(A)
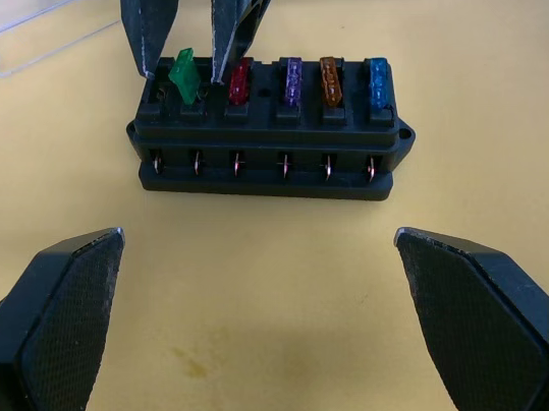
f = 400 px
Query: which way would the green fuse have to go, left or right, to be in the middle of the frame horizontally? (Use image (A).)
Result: Right.
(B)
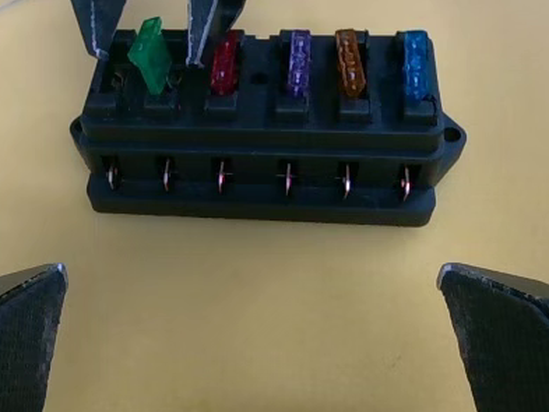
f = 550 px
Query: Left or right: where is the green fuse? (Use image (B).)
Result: Left.
